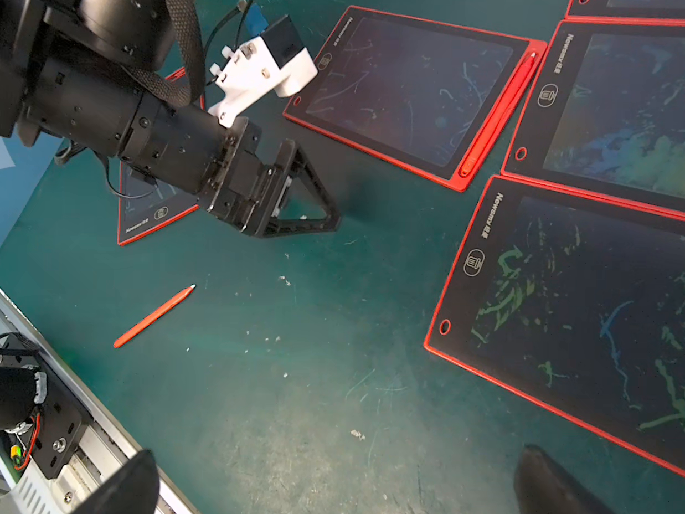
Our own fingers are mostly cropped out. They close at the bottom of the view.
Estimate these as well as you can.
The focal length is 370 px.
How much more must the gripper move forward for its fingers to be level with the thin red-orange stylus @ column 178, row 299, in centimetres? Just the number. 28.6
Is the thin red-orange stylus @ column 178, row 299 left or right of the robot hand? left
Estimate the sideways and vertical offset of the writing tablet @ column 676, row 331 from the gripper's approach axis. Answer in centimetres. right by 21.5; down by 5.3
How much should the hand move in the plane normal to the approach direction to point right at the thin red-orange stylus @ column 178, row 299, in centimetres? left by 17.0; down by 12.4
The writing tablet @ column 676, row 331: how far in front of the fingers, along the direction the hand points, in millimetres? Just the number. 134
